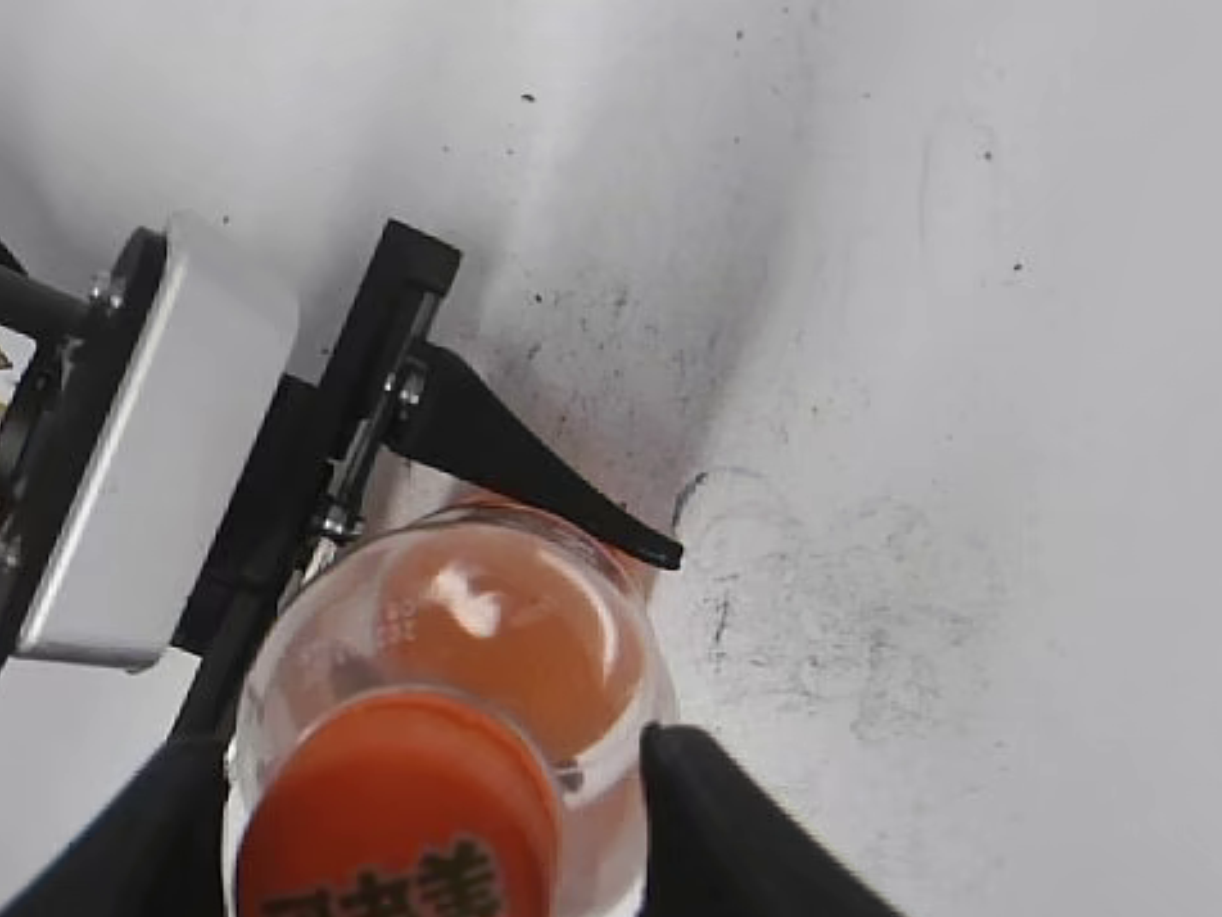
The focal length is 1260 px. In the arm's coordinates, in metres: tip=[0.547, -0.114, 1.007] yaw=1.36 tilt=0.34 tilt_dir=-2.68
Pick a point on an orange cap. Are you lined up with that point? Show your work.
Orange cap: at (394, 872)
Going straight down, the gripper lands at: (432, 832)
Offset right in the picture: about -0.002 m
Offset up in the picture: about 0.000 m
Picture right, in the arm's axes = (cos(yaw), sin(yaw)) = (cos(1.36), sin(1.36)) = (0.209, 0.978)
Picture up, in the arm's axes = (-sin(yaw), cos(yaw)) = (-0.978, 0.209)
Move = offset right * picture right + offset up * picture up = -0.002 * (0.209, 0.978) + 0.000 * (-0.978, 0.209) = (0.000, -0.002) m
New position = tip + move = (0.547, -0.114) + (0.000, -0.002) = (0.547, -0.116) m
Length of the move = sqrt(0.000^2 + (-0.002)^2) = 0.002 m
Lined up (within 0.02 m)? 0.002 < 0.02, so yes
